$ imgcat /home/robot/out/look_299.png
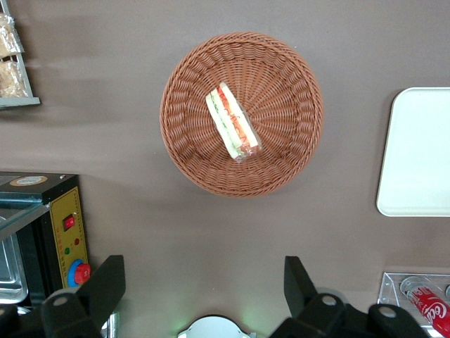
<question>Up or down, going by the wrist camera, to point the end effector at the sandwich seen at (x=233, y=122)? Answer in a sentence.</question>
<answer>It's up.</answer>
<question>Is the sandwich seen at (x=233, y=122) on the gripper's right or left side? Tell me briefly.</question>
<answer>Confirmed: right.</answer>
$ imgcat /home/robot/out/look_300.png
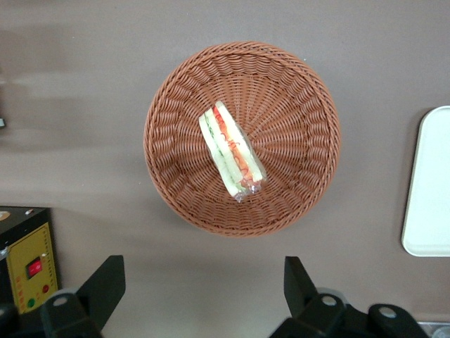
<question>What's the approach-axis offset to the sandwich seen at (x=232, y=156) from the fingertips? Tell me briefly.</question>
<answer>Around 20.7 cm forward.</answer>
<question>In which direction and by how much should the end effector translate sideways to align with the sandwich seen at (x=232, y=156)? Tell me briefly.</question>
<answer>Probably 2.1 cm to the right.</answer>
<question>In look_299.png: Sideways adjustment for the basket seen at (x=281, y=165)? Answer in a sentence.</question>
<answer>My estimate is 12.0 cm to the right.</answer>
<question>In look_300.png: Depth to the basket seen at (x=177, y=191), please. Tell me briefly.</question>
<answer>44.4 cm.</answer>
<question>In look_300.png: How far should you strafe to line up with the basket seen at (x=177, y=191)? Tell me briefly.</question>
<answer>For the basket seen at (x=177, y=191): 6.8 cm to the left.</answer>
